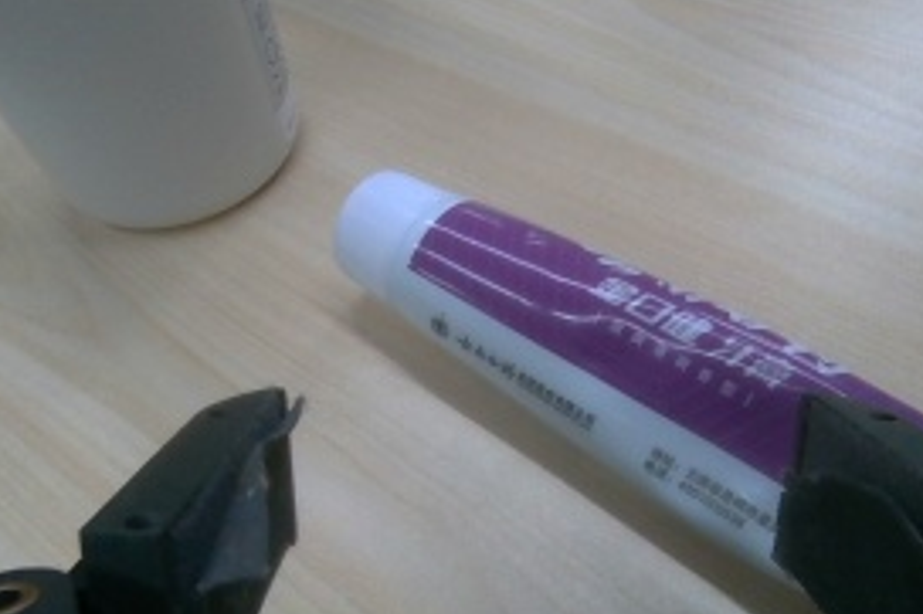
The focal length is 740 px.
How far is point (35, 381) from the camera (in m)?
0.175
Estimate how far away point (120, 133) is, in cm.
17.1
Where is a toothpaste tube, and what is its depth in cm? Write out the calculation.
Position in the image: (636, 357)
Endpoints: (675, 511), (776, 338)
Size in the image = √((776 - 675)² + (511 - 338)²) = 200 px
True size ≈ 3.5 cm
Depth = focal length × true size / size in the image = 740 × 3.5 / 200 = 12.9 cm
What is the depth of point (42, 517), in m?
0.155
